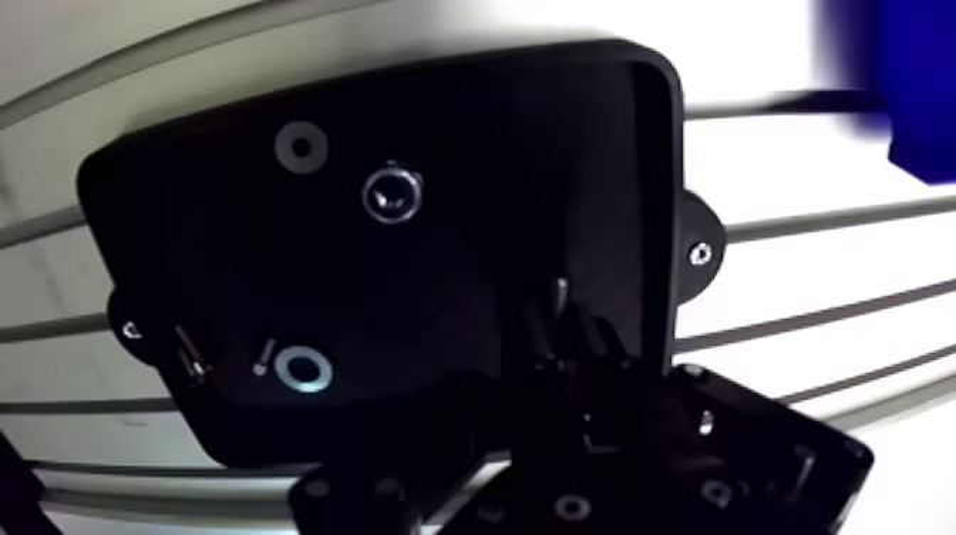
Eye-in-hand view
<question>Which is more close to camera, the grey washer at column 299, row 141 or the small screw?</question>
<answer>grey washer</answer>
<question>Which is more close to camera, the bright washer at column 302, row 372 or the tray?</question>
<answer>tray</answer>
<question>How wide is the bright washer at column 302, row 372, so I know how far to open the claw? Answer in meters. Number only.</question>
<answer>0.024</answer>
